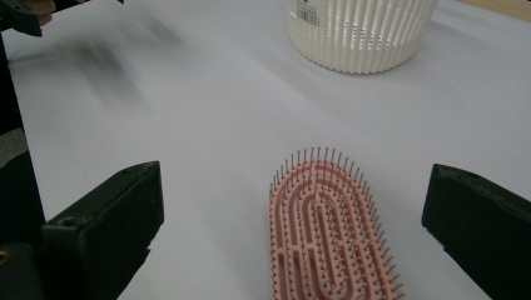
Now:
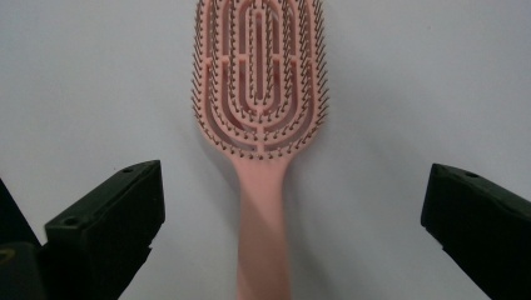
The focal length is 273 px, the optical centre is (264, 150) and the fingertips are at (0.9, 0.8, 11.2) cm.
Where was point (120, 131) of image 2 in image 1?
out of view
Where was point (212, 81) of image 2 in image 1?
[286, 270]
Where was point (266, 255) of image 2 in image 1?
out of view
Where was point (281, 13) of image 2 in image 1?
[337, 204]
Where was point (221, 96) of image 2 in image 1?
[295, 284]
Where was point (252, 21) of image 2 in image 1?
[314, 214]
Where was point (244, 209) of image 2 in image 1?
out of view
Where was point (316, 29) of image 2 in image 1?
[369, 213]
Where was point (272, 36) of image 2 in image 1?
[333, 225]
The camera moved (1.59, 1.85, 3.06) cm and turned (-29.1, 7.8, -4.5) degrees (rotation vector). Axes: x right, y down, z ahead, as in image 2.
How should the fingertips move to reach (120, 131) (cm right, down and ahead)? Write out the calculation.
Same point in image 1: out of view, so can't triangulate
Depth by eye: about 15.1 cm
Right of the camera = (x - centre x) * depth / focal length = (120 - 264) * 15.1 / 273 = -8.0 cm
Down from the camera = (y - centre y) * depth / focal length = (131 - 150) * 15.1 / 273 = -1.1 cm
From the fingertips = (right, down, depth) - fingertips = (-8.0, -1.1, 15.1) - (0.9, 0.8, 11.2) = (-8.9, -1.9, 3.9) cm
Is that point where the fingertips would close? no
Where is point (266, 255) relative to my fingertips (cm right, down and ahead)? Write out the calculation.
Same point in image 1: out of view, so can't triangulate
Depth by eye: about 12.5 cm
Right of the camera = (x - centre x) * depth / focal length = (266 - 264) * 12.5 / 273 = 0.1 cm
Down from the camera = (y - centre y) * depth / focal length = (255 - 150) * 12.5 / 273 = 4.8 cm
From the fingertips = (right, down, depth) - fingertips = (0.1, 4.8, 12.5) - (0.9, 0.8, 11.2) = (-0.8, 4.0, 1.3) cm
Is that point where the fingertips would close? no
